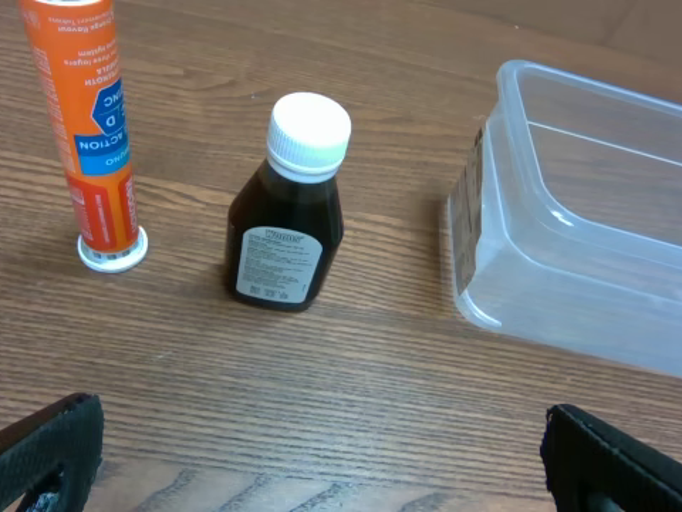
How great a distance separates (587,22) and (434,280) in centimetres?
47.6

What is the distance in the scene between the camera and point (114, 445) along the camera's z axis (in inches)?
7.23

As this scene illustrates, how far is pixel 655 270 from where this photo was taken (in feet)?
0.683

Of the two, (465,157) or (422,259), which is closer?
(422,259)

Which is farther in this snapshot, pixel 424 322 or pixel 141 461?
pixel 424 322

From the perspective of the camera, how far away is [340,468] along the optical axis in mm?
202

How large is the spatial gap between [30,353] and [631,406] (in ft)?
1.018

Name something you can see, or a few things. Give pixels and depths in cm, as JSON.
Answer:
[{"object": "orange tube", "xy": [87, 128], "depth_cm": 16.5}, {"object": "white cap", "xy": [309, 135], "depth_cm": 15.9}]

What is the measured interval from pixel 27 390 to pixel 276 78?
283 mm

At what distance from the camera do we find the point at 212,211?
0.272m

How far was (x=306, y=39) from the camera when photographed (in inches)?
16.64

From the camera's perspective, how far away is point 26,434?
71 millimetres

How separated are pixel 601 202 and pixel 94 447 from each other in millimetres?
344

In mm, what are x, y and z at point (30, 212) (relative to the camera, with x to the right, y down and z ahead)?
(-167, -23, 239)

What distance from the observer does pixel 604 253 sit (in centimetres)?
20.1

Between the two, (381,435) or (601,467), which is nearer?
(601,467)

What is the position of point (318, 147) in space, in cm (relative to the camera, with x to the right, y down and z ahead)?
(-0.8, -3.8, 16.0)

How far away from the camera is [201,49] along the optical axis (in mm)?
371
